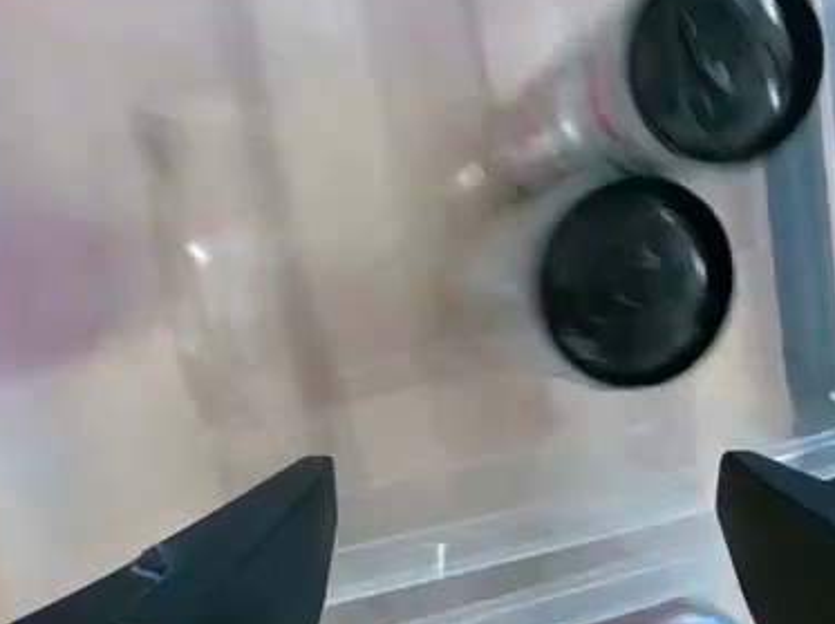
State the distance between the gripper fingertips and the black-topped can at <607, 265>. 0.088 m
